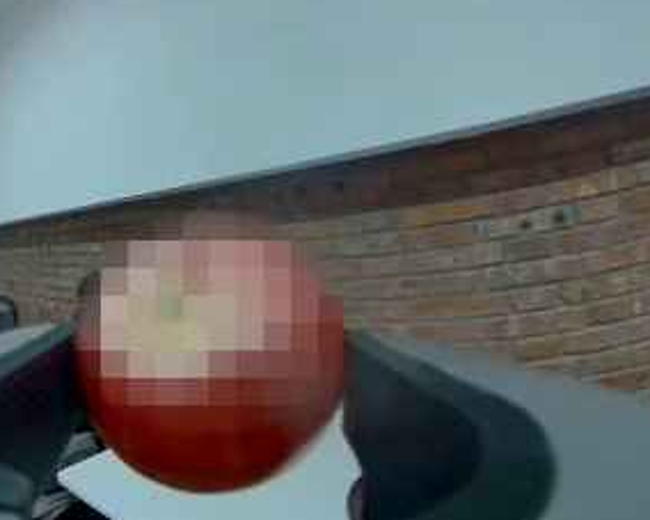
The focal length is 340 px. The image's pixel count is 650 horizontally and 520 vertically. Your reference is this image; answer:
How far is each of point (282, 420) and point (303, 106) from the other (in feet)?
2.842

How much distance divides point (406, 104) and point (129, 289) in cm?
81.3

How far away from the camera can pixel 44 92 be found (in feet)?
3.933

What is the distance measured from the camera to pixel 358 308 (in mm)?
986

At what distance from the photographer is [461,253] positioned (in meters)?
0.895

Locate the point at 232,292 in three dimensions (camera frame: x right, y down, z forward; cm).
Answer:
(-2.1, 0.8, 8.1)

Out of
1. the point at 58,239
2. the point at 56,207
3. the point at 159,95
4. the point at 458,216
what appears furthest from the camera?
the point at 58,239

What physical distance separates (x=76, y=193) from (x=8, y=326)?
1.295 m

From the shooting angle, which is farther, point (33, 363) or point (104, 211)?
point (104, 211)

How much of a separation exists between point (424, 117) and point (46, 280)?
6.101ft

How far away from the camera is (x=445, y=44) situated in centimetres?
72.1

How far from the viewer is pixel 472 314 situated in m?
0.899

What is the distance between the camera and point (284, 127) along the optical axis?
85.3 centimetres

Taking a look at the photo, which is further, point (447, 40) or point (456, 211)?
point (456, 211)

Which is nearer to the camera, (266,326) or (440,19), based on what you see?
(266,326)

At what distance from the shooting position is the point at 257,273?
0.086 m

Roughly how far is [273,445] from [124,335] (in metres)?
0.043

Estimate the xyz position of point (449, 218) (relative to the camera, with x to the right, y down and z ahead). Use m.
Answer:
(0.317, -0.094, 0.896)

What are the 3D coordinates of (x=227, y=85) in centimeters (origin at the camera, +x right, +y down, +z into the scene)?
(-26.8, -50.4, 89.1)

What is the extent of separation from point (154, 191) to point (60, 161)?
2.068 feet

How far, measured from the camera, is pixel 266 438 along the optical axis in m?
0.079

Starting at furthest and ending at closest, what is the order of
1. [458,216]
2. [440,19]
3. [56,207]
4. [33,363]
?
[56,207] > [458,216] > [440,19] > [33,363]

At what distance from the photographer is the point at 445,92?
737 millimetres
